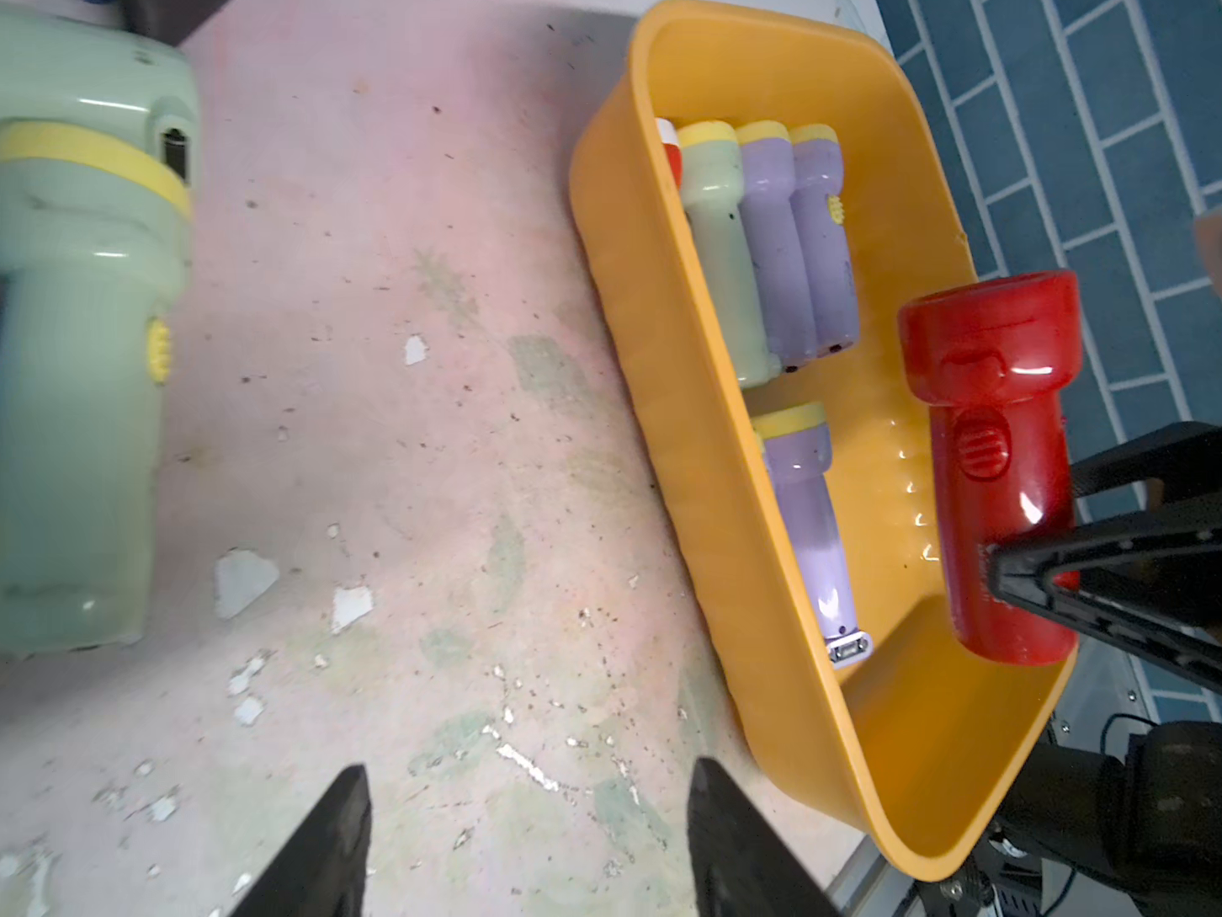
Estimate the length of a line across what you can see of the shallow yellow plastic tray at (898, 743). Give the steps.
Physical size ≈ 34.8 cm
Edges: (699, 1), (966, 855)
Apparent size = √((966 − 699)² + (855 − 1)²) = 895 px
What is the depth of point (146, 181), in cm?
15.0
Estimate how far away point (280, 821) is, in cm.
17.7
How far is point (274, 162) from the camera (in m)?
0.209
